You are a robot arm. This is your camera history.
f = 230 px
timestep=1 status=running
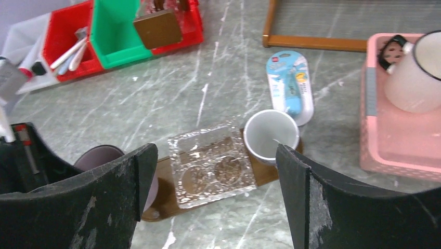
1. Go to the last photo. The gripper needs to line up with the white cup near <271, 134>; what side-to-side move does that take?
7.6 centimeters right
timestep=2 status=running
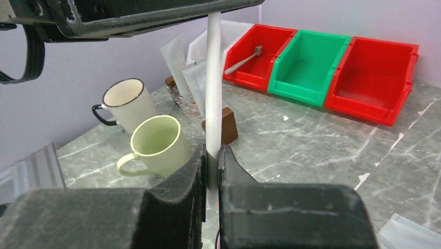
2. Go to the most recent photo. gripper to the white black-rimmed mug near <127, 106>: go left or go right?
Left
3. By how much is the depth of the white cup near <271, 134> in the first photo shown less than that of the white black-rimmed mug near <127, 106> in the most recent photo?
9.4 centimeters
